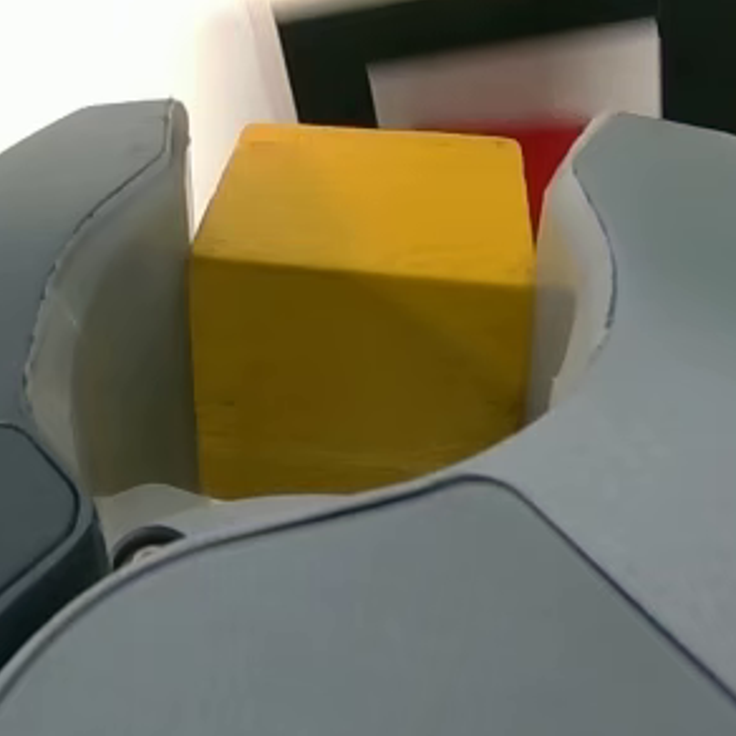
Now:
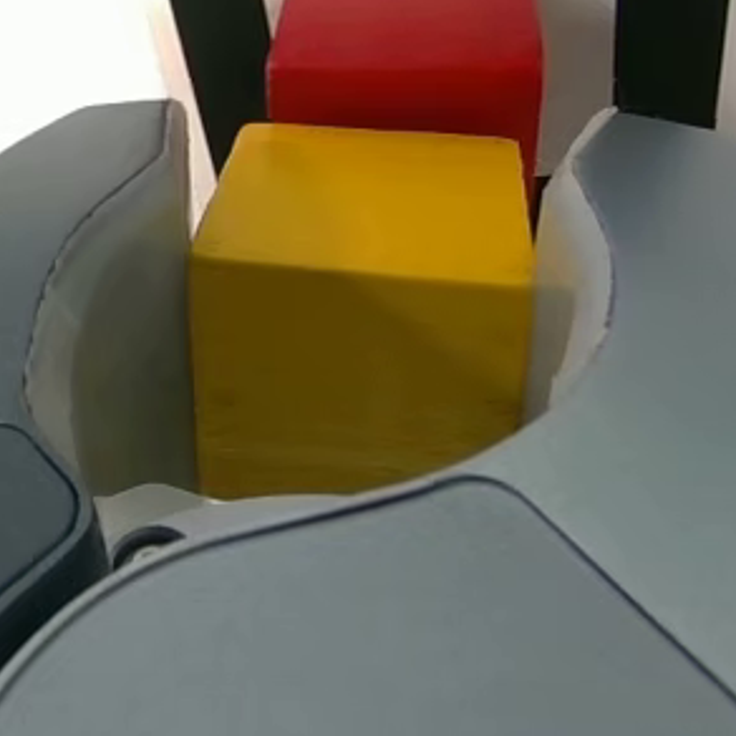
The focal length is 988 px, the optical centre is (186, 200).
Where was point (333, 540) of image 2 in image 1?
on the gripper
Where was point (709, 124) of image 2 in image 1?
out of view
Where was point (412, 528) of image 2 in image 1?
on the gripper
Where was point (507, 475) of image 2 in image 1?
on the gripper
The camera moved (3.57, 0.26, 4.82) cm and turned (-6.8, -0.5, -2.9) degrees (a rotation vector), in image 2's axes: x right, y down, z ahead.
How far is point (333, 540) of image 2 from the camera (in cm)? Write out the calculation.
In image 1: it moves with the camera, so can't triangulate
Estimated depth ~ 6.0 cm
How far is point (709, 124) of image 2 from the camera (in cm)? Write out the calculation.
In image 1: out of view, so can't triangulate
Estimated depth ~ 18.1 cm
